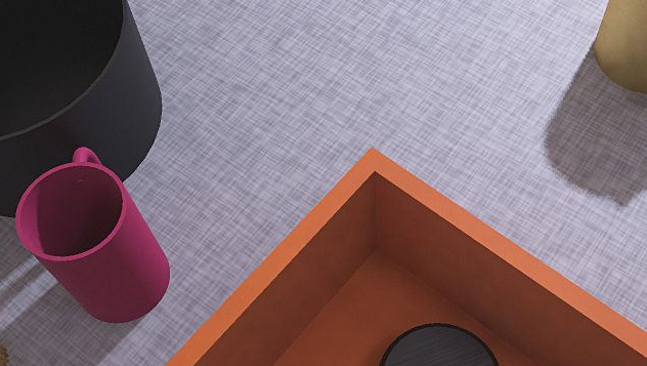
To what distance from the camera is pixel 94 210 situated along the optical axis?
1.926 feet

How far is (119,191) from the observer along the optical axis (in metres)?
0.55

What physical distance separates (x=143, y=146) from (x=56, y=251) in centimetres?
12.6

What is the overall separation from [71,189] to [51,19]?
0.783 feet

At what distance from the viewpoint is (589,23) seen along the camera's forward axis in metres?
0.71

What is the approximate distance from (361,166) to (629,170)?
25.3 centimetres

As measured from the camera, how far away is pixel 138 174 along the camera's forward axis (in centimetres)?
66.3

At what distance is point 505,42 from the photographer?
70.5 centimetres

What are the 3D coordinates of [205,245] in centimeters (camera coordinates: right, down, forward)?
(-9.3, 4.9, 62.6)

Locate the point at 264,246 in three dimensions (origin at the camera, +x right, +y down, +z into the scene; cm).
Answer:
(-4.6, 5.0, 62.2)

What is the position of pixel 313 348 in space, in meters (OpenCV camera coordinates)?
(-0.007, 0.120, 0.574)

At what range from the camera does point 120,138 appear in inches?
24.59

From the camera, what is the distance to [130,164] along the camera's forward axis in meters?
0.66

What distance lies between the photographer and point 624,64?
2.136ft

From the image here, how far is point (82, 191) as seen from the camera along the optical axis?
0.56 metres
